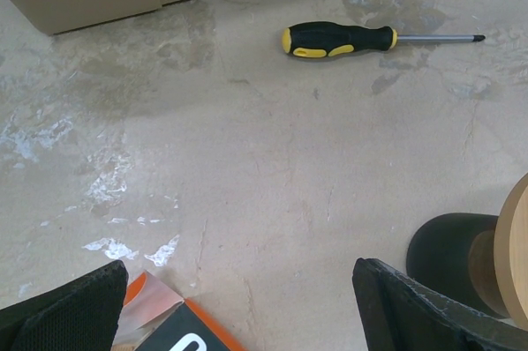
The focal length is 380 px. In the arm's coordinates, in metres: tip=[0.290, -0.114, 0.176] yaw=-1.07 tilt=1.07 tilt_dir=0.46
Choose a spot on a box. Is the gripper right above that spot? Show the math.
Box: pixel (59, 9)
Spot straight below the gripper: (240, 277)
Offset right in the picture ≈ -0.146 m
Offset up in the picture ≈ 0.203 m
Picture right, in the arm's axes = (cos(yaw), sin(yaw)) = (cos(-1.07), sin(-1.07)) = (0.480, -0.877)
Picture up, in the arm's axes = (-sin(yaw), cos(yaw)) = (0.877, 0.480)
Move = offset right × picture right + offset up × picture up = -0.146 × (0.480, -0.877) + 0.203 × (0.877, 0.480) = (0.108, 0.225) m
New position = tip + move = (0.290, -0.114) + (0.108, 0.225) = (0.398, 0.111) m
Distance to move = √(0.108² + 0.225²) = 0.250 m
Lined up (within 0.02 m)? 0.250 ≥ 0.02, so no
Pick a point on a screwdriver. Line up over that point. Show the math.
Screwdriver: pixel (317, 40)
Spot straight below the gripper: (240, 277)
Offset right in the picture ≈ 0.062 m
Offset up in the picture ≈ 0.197 m
Picture right, in the arm's axes = (cos(yaw), sin(yaw)) = (cos(-1.07), sin(-1.07)) = (0.480, -0.877)
Picture up, in the arm's axes = (-sin(yaw), cos(yaw)) = (0.877, 0.480)
Move = offset right × picture right + offset up × picture up = 0.062 × (0.480, -0.877) + 0.197 × (0.877, 0.480) = (0.203, 0.040) m
New position = tip + move = (0.290, -0.114) + (0.203, 0.040) = (0.493, -0.074) m
Distance to move = √(0.203² + 0.040²) = 0.207 m
Lined up before the move (within 0.02 m)? 0.207 ≥ 0.02, so no
